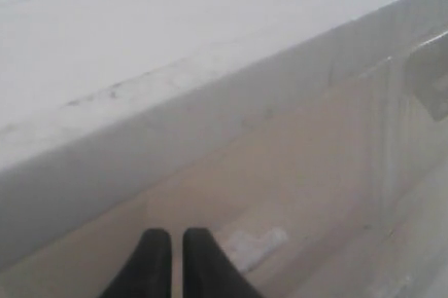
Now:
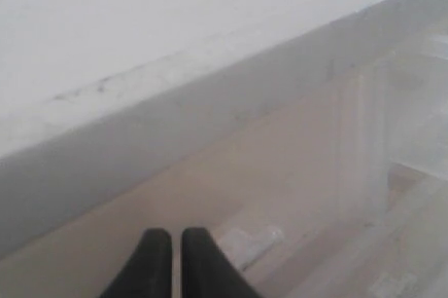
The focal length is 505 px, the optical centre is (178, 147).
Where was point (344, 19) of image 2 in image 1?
[341, 25]
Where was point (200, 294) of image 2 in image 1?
on the gripper
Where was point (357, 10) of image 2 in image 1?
[354, 17]
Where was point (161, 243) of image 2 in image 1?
on the gripper
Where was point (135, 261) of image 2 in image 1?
on the gripper
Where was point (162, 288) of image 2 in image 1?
on the gripper
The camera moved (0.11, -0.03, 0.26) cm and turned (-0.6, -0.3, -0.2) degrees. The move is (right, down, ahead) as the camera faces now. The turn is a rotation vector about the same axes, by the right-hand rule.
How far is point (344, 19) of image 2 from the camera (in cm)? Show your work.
Same point in image 1: (341, 25)
Lens distortion: small
Without the rotation = (341, 25) rotated by (0.6, 0.3, 0.2) degrees = (345, 20)
Shift in x = 345 - 344 = 1 px, too small to triangulate
Estimated depth ~ 15.2 cm
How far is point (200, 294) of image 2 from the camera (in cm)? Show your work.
Same point in image 1: it moves with the camera, so can't triangulate
Estimated depth ~ 8.3 cm
